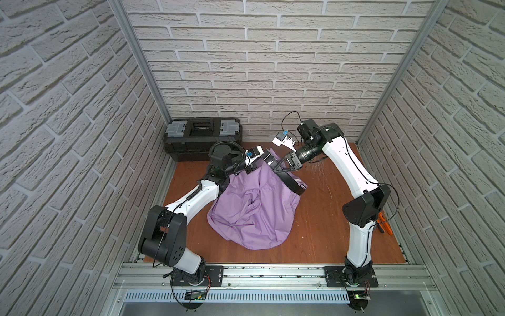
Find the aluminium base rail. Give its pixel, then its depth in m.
(237, 284), 0.741 m
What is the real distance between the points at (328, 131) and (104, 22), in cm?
86.2
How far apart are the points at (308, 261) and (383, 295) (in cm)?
28.7
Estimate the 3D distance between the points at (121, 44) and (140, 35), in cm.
9.6
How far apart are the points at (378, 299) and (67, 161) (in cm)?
114.3
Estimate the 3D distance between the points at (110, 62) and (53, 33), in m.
0.20
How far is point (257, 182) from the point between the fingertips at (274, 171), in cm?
16.1
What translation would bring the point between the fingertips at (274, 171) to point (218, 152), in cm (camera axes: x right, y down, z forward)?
-19.3, -6.7, -6.9
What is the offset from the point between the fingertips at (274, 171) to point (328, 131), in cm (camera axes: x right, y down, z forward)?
15.8, -13.0, -12.2
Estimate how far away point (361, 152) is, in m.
1.25
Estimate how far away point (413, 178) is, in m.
0.83
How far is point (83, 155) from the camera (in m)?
0.59
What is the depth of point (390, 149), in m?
0.98
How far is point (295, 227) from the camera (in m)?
0.89
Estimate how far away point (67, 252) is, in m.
0.55
